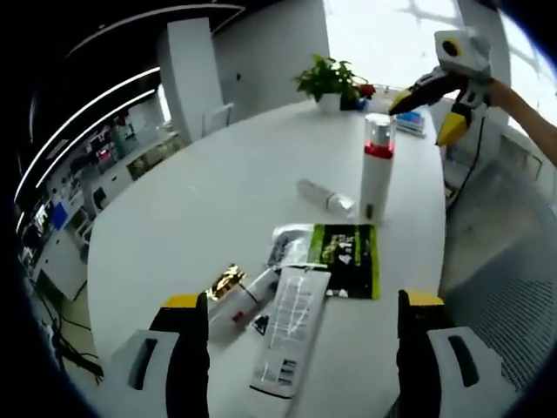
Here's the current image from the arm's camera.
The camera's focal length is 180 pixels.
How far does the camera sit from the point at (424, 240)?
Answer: roughly 0.235 m
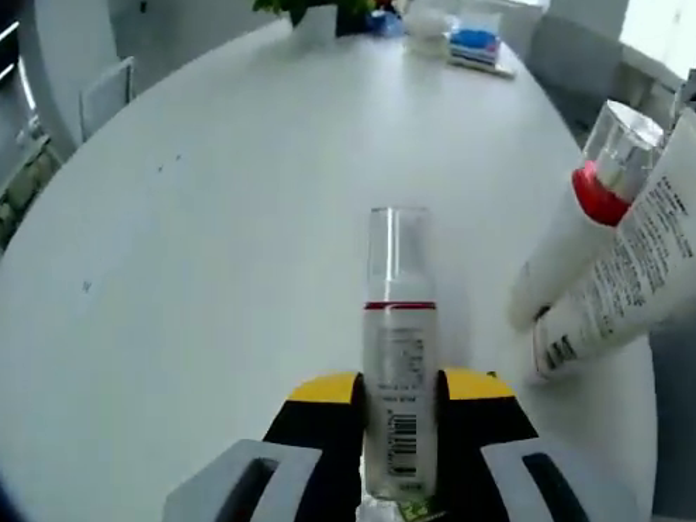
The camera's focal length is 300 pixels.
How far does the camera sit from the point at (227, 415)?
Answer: roughly 0.182 m
